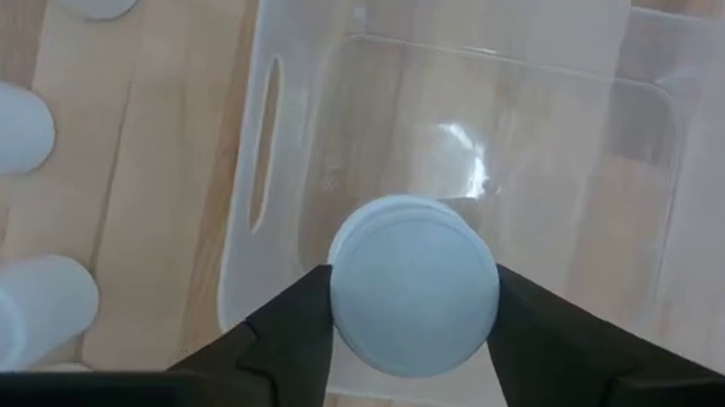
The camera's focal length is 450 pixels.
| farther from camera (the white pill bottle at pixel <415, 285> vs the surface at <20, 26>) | The surface at <20, 26> |
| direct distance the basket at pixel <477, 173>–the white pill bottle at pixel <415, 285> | 12.7 cm |
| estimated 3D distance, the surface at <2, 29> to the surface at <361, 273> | 21.4 cm |
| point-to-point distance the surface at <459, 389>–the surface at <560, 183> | 11.0 cm |
